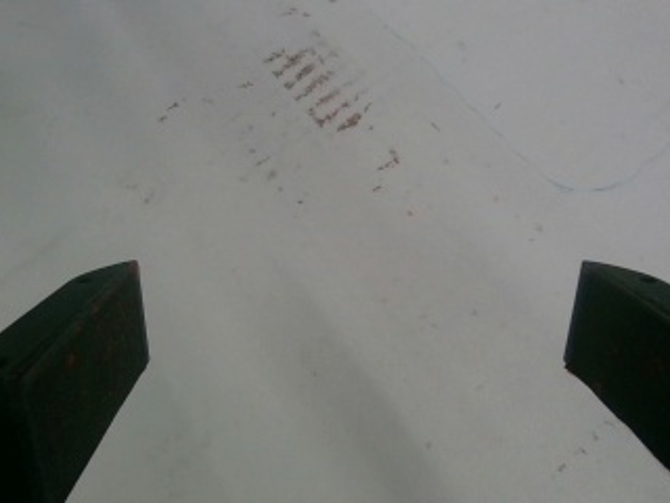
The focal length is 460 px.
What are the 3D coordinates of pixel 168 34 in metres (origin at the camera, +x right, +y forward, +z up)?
(-0.114, 0.306, 0.149)

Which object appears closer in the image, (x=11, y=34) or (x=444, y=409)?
(x=444, y=409)

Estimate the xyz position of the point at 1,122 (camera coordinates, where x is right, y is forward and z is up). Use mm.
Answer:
(-229, 298, 88)

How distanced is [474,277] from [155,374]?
0.180m

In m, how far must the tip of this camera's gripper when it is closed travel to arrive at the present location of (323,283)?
0.137

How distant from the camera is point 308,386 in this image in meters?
0.234

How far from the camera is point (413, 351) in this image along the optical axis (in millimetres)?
236

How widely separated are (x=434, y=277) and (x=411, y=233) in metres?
0.028

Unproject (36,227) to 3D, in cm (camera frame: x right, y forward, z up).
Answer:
(-18.6, 27.3, 1.5)

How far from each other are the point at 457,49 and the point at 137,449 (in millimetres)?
303

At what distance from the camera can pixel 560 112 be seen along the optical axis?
0.919 ft

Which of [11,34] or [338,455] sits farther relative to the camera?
[11,34]

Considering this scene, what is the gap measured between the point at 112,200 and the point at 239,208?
0.082 metres

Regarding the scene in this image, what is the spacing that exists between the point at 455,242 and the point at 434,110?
0.087 metres

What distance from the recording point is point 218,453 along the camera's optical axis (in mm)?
227

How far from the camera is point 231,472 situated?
0.734 feet

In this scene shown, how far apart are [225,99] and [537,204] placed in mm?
200

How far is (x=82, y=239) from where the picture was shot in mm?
269

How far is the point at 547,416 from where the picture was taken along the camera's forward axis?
229 millimetres

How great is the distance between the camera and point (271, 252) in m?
0.257

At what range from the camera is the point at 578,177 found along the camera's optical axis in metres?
0.263

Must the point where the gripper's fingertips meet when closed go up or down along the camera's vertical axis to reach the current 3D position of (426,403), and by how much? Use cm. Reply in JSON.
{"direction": "down", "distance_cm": 6.7}

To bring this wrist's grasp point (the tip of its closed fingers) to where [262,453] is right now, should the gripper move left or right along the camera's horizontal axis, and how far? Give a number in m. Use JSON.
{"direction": "left", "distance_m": 0.040}

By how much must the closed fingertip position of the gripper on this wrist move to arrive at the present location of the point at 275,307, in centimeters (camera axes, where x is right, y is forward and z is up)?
(-3.6, 13.5, -2.2)
